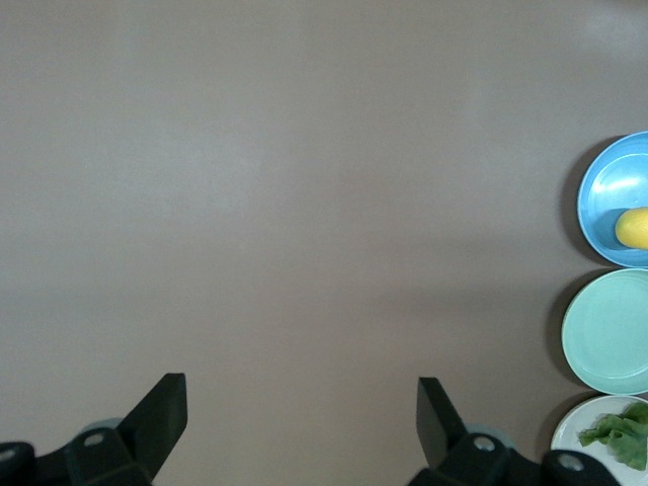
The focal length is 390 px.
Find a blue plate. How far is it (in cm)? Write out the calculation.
Pixel: (606, 190)
Edge pixels: (612, 144), (612, 262)
Size in the image = 262 - 144 = 118 px
True size ≈ 17.2 cm
Depth = focal length * true size / size in the image = 390 * 17.2 / 118 = 56.8 cm
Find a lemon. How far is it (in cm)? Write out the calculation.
Pixel: (633, 227)
Edge pixels: (631, 209), (631, 247)
Size in the image = 247 - 209 = 38 px
True size ≈ 5.5 cm
Depth = focal length * true size / size in the image = 390 * 5.5 / 38 = 56.4 cm
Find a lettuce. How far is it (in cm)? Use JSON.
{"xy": [619, 430], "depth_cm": 60.3}
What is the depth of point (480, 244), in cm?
59.8
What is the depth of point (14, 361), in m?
0.63
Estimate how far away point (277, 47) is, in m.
0.57
